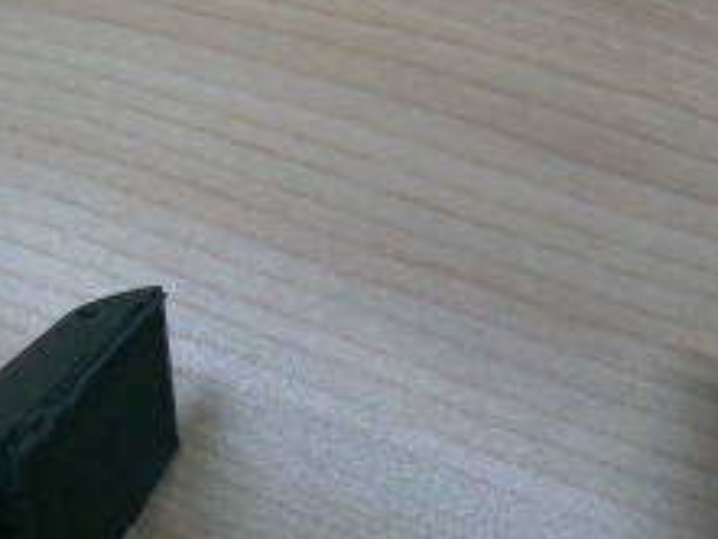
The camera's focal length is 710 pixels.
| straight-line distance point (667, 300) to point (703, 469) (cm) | 3 |
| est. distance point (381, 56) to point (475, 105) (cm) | 2 |
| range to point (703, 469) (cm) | 10 |
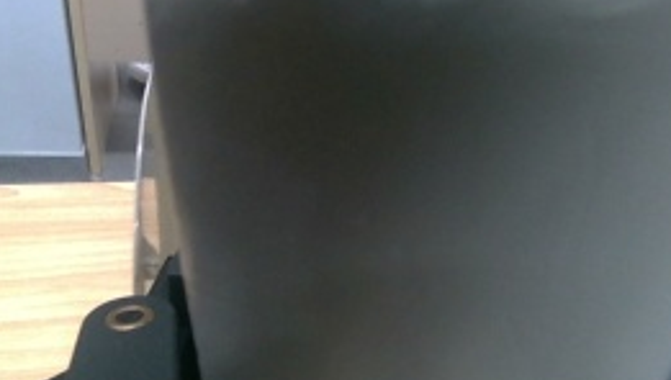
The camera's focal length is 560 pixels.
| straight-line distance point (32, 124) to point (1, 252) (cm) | 119 |
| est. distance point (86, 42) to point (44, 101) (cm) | 18 |
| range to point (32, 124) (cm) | 134 |
